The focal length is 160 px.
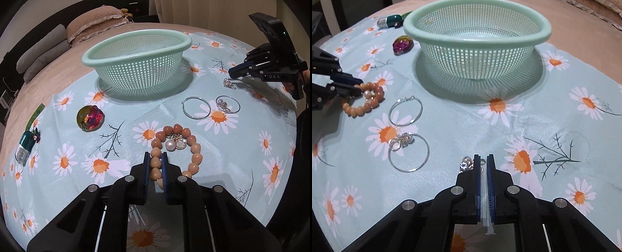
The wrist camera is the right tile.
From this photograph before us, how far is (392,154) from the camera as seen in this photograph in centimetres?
15.0

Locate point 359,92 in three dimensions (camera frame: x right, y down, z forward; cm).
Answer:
(-16.5, -4.9, 19.2)

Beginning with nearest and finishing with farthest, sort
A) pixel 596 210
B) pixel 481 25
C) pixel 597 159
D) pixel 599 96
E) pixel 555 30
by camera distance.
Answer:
pixel 596 210, pixel 597 159, pixel 599 96, pixel 481 25, pixel 555 30

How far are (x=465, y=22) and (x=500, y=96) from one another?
19.5 cm

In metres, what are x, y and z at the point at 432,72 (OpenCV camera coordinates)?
(-0.051, -0.078, 0.216)

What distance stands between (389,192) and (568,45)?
1.344ft

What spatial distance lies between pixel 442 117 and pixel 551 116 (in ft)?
0.416

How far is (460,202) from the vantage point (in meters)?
0.075

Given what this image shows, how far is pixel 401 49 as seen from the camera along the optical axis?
250mm

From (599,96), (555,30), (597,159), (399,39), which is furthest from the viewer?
(555,30)

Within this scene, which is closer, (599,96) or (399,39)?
(599,96)

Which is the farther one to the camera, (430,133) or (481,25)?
(481,25)

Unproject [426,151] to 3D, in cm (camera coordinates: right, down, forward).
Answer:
(-4.1, 2.6, 15.2)

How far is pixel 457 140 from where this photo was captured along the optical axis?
158 mm

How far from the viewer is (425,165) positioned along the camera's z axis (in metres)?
0.143

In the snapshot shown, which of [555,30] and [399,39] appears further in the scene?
[555,30]

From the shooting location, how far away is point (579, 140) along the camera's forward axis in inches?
5.66

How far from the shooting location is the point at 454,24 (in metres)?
0.262

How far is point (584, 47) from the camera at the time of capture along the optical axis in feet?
0.871

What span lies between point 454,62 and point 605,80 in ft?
0.893

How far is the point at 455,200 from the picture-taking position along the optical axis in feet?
0.242

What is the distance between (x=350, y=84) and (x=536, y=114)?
27.1 cm

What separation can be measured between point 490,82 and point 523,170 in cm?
11.9
